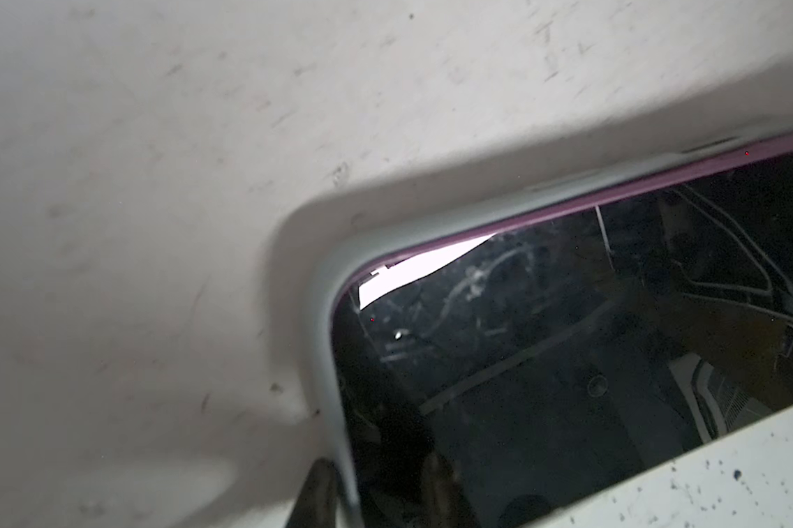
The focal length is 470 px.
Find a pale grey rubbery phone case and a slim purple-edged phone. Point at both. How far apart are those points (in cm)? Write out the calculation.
Pale grey rubbery phone case: pixel (391, 243), depth ≈ 8.7 cm
Slim purple-edged phone: pixel (558, 330), depth ≈ 9.7 cm
Offset across the image ≈ 3.9 cm
Depth offset = 9.7 - 8.7 = 1.0 cm
Distance = √(offset across the image² + depth offset²) = √(3.9² + 1.0²) = 4.0 cm
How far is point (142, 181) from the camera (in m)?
0.075
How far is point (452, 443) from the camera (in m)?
0.094
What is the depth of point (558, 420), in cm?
10.1
